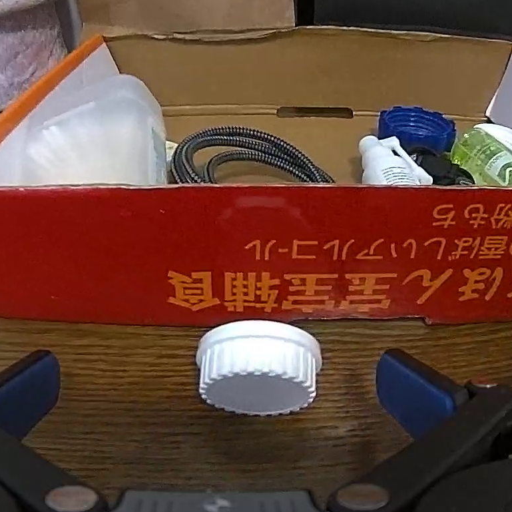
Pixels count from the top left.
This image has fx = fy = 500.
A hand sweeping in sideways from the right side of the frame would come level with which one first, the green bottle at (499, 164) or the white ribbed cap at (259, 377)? the green bottle
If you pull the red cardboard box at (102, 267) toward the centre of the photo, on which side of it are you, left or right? right
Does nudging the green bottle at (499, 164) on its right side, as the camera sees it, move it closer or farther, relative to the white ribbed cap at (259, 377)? closer
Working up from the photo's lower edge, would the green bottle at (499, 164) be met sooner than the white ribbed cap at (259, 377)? no
